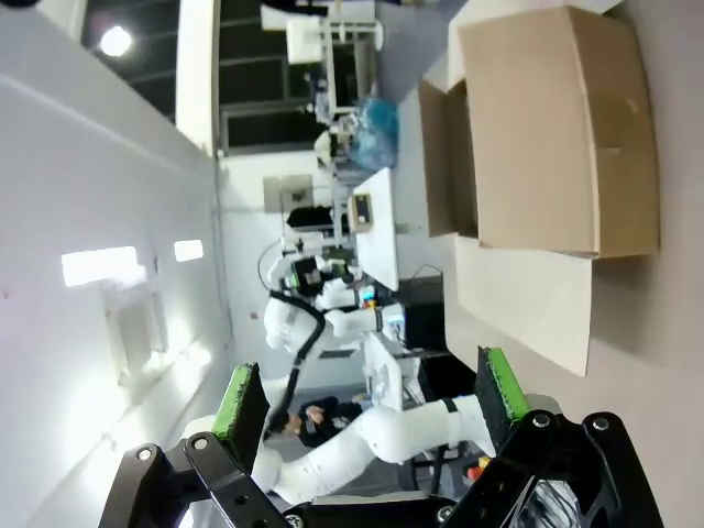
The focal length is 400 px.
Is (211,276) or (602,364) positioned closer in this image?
(602,364)

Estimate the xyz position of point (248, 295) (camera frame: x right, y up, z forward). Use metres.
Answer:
(-1.462, -0.340, 5.501)

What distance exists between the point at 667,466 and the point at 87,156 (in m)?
3.124

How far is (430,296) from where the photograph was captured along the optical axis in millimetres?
2093

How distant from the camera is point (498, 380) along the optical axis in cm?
12.6

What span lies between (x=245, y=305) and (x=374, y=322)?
3.780m

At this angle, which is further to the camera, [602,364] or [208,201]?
[208,201]

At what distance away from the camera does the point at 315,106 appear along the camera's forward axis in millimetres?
5357

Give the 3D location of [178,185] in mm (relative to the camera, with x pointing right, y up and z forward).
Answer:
(-1921, 949, 4100)

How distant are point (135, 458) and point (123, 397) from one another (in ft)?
9.778

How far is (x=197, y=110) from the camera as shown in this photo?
16.314ft

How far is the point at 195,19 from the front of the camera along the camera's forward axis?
471.4 cm

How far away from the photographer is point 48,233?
184.7 centimetres

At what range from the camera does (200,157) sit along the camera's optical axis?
16.242 feet

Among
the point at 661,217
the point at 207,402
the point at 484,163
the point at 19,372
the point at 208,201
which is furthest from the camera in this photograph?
the point at 208,201

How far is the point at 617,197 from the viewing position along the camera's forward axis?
12.44 inches

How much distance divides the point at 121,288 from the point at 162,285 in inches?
30.74

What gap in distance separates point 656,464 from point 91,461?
8.730 ft

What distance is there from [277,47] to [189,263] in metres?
3.377

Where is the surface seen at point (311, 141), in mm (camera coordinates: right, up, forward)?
(-570, 1823, 5436)

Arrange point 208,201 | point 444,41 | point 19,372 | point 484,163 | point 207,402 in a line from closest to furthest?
point 484,163
point 19,372
point 444,41
point 207,402
point 208,201

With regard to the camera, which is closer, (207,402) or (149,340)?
(149,340)

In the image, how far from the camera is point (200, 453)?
0.101 m
